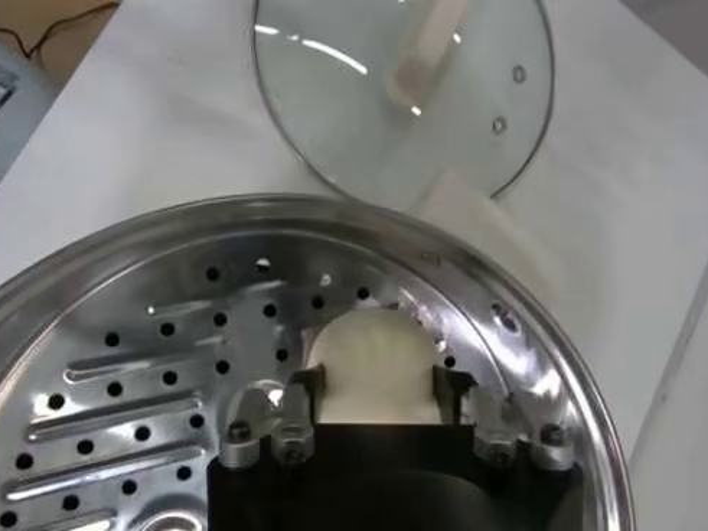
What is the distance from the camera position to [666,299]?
18.60 inches

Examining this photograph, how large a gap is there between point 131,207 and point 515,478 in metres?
0.330

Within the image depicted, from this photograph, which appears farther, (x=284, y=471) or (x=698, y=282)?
(x=698, y=282)

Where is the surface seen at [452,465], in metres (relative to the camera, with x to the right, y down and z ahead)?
(0.030, 0.061, 0.145)

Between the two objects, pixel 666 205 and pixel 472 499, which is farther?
pixel 666 205

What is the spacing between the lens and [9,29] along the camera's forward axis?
3.354 ft

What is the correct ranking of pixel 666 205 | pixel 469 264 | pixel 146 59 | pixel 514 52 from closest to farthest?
pixel 469 264
pixel 146 59
pixel 514 52
pixel 666 205

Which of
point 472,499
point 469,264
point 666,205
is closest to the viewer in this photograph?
point 472,499

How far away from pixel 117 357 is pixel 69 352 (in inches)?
0.85

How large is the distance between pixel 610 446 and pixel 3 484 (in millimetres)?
299

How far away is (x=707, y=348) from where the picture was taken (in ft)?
1.483

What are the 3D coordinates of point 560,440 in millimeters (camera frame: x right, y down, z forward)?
(65, 55, 147)

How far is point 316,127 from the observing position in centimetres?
39.2

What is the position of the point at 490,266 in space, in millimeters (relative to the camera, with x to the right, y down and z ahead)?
(65, 0, 223)

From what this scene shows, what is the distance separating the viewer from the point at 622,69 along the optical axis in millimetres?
466

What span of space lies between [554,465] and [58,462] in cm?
23.0

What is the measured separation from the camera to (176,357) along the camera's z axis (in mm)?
248

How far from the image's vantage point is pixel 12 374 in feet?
0.728

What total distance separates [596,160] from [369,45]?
0.801 ft

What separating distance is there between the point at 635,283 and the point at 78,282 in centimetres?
47.5

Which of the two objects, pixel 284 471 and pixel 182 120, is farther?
pixel 182 120

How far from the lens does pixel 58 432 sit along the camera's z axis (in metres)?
0.238

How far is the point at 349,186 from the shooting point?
39.5 cm
